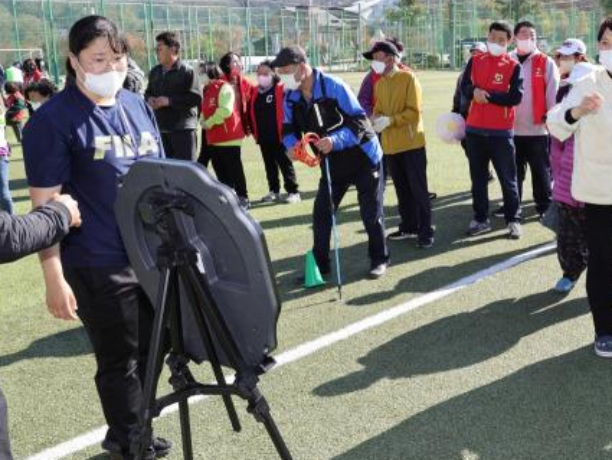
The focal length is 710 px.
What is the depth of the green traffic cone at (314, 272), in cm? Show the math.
Edges: (307, 252), (321, 285)
True span ≈ 32.2 cm
Span in pixels = √((321 - 307)² + (285 - 252)²) = 36 px
Distance from the camera = focal length · true span / span in pixels = 710 · 32.2 / 36 = 635.1 cm
